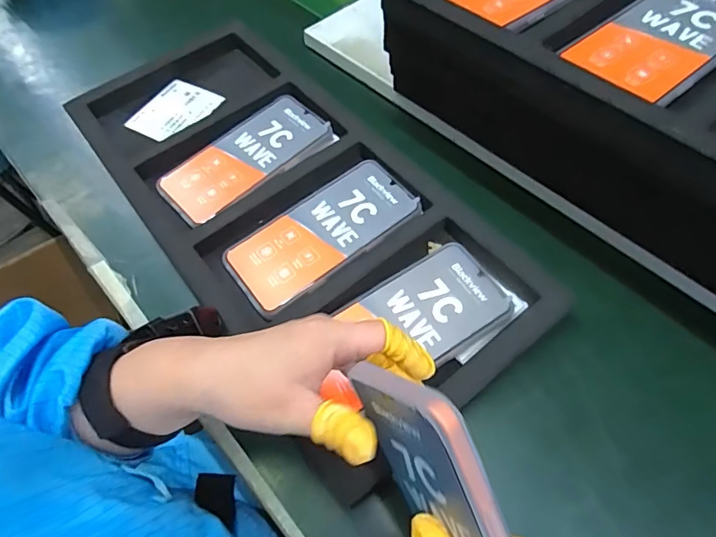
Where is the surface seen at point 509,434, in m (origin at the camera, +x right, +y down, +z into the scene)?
(0.107, 0.117, 0.327)

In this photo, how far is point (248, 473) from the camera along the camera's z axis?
330 millimetres

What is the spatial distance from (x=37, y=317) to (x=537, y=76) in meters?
0.348

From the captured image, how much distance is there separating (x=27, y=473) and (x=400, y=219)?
0.299 meters

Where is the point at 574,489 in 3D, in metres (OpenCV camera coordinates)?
(0.144, 0.146, 0.309)

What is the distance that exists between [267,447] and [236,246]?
16.6cm

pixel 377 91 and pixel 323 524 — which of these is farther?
pixel 377 91

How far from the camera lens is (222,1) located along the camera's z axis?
0.646m

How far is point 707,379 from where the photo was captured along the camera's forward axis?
0.340 metres

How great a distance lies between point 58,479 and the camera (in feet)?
0.710

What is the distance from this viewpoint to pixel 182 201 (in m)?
0.432

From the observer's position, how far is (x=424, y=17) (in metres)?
0.350

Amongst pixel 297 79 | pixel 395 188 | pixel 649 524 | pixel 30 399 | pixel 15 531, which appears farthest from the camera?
pixel 297 79

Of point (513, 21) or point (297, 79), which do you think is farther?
point (297, 79)

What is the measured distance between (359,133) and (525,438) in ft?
0.993

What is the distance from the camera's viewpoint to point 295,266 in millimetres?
387

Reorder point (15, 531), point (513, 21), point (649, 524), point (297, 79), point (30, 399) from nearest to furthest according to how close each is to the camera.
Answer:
point (15, 531), point (30, 399), point (649, 524), point (513, 21), point (297, 79)

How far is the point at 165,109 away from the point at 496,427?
1.517 ft

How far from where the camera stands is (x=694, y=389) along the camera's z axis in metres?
0.338

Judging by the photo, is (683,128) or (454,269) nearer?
(683,128)

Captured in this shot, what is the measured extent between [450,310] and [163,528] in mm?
230

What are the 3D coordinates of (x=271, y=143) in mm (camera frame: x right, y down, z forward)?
(-85, -123, 458)

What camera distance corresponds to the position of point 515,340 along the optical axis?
33.5 centimetres
